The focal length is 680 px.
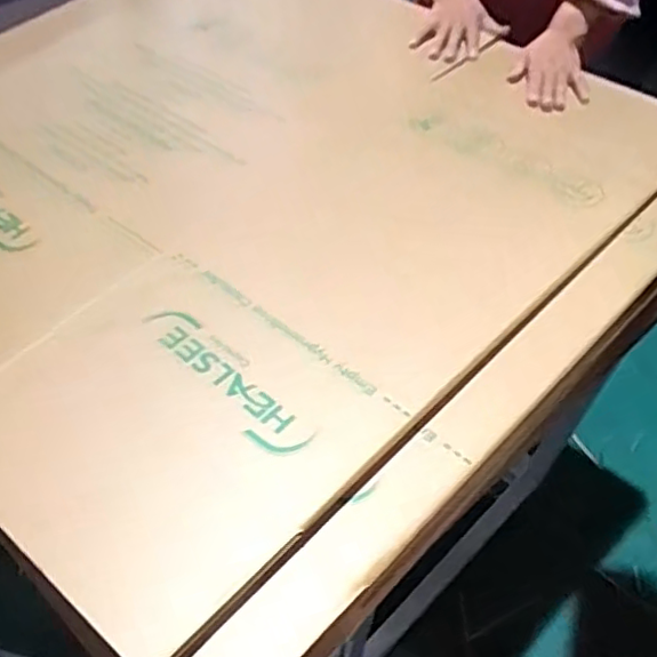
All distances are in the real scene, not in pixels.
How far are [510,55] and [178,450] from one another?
93.9 centimetres

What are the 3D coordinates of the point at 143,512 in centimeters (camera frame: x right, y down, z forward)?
(-19.1, 19.0, 66.3)

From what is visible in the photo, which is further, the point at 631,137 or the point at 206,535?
the point at 631,137

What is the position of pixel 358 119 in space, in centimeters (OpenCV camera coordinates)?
(3.9, -30.6, 113.9)

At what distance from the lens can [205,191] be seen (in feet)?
3.254

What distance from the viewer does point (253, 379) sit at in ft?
2.488

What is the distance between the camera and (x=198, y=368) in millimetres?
767

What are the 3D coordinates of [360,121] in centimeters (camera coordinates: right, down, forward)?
(4.2, -30.1, 113.5)

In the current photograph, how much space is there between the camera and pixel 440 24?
1.346 meters

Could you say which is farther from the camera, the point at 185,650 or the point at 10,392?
the point at 10,392

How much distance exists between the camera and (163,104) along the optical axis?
1.134m

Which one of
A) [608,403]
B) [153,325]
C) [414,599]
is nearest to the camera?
[153,325]

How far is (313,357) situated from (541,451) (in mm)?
878

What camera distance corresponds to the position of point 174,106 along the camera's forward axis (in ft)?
3.682

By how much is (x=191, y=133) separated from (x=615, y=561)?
52.00 inches

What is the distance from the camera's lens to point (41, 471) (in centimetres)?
67.9

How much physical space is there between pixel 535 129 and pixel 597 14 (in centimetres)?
27.7

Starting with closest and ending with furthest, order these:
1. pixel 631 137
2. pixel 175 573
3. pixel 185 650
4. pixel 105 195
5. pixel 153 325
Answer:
pixel 185 650 → pixel 175 573 → pixel 153 325 → pixel 105 195 → pixel 631 137

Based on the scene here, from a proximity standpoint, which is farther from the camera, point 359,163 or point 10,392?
point 359,163

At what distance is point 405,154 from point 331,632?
0.726m

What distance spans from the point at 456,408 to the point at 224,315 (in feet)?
0.955

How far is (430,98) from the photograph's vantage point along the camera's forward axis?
3.991 feet

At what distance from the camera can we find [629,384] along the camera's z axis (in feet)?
5.534
